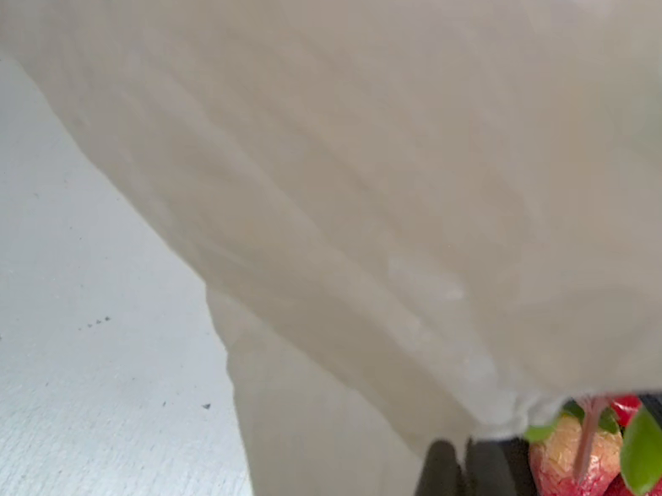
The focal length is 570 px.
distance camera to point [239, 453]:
28 centimeters.
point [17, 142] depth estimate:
23 centimeters.
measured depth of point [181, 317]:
26 centimeters.
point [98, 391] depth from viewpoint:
25 centimeters.
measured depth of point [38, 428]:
25 centimeters.
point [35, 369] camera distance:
24 centimeters.
